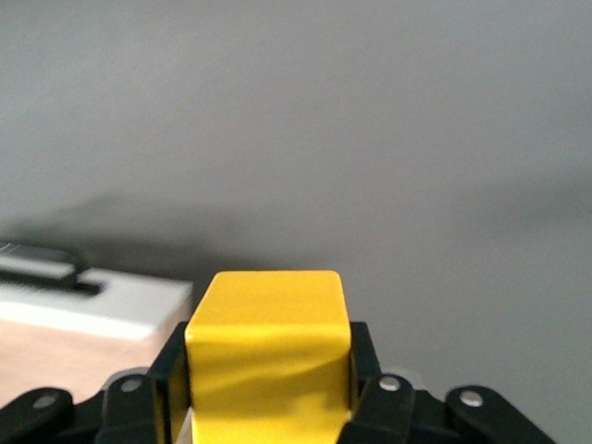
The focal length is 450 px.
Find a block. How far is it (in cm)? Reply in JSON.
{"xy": [267, 332], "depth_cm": 13.2}
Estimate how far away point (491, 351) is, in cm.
50.1
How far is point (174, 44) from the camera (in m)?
0.440
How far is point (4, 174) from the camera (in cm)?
50.2
